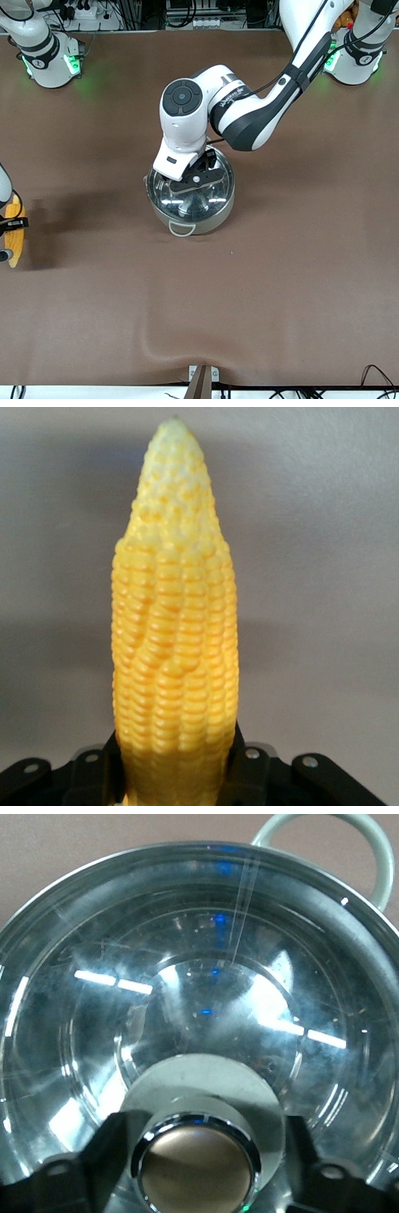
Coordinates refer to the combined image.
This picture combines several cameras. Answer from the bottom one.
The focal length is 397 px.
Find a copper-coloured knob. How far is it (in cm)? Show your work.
Position in the image: (198, 1169)
Edges: (142, 1155), (247, 1195)
Apparent span = √((247 − 142)² + (1195 − 1155)²) = 112 px
Real span ≈ 3.8 cm
Distance = focal length × real span ÷ apparent span = 397 × 3.8 ÷ 112 = 13.5 cm
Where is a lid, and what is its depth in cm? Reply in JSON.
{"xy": [208, 981], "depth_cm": 24.4}
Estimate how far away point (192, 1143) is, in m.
0.132
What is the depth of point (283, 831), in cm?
29.9
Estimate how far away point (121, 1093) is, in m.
0.243
